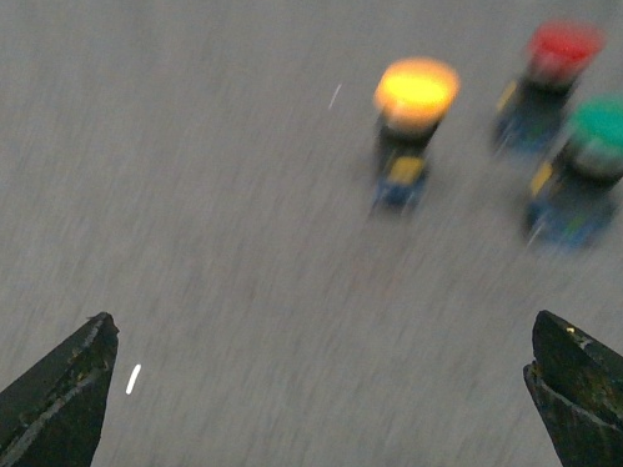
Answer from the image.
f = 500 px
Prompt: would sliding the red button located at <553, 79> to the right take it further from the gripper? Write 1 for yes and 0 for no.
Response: 1

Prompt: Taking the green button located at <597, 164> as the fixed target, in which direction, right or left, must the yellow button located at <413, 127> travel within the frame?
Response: right

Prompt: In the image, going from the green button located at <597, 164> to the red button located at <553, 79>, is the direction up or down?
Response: up

